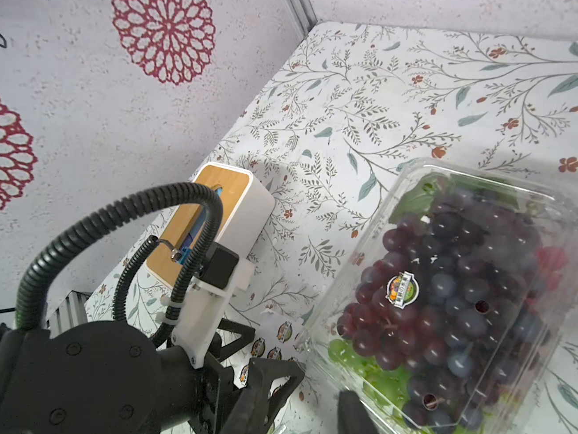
Prompt: my fingertips and the sticker located at (404, 290): how far apart in mm?
Response: The gap is 137 mm.

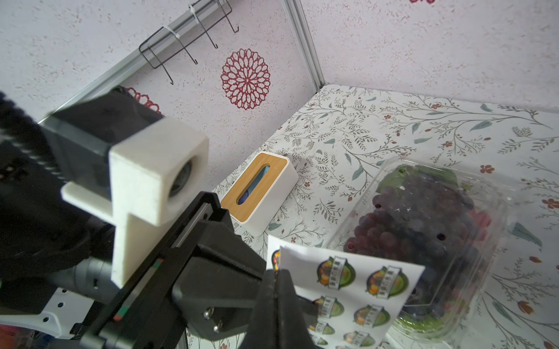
Prompt: my fingertips and the white sticker sheet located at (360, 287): how far apart in mm?
Response: The gap is 44 mm.

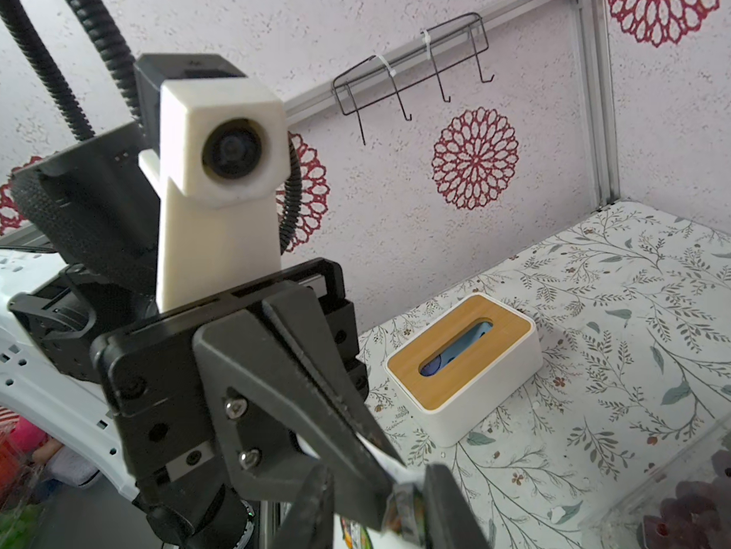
Prompt: my fingertips and the wooden lid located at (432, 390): how far apart in mm?
Response: The gap is 392 mm.

